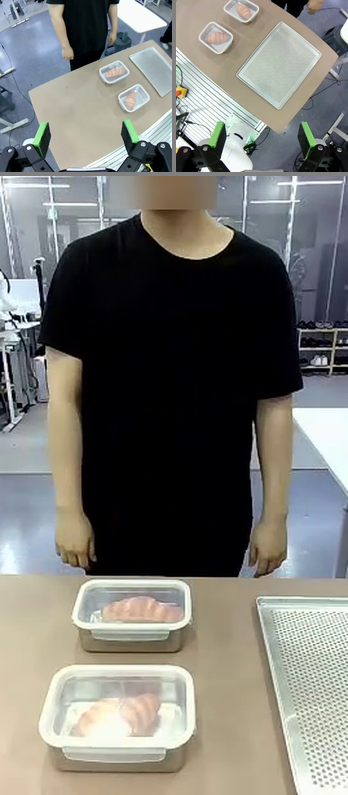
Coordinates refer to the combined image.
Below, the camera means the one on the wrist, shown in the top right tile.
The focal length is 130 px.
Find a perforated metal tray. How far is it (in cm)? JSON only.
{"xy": [279, 65], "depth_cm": 69.5}
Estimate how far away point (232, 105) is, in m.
0.851
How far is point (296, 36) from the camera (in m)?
0.684
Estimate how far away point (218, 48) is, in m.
0.696
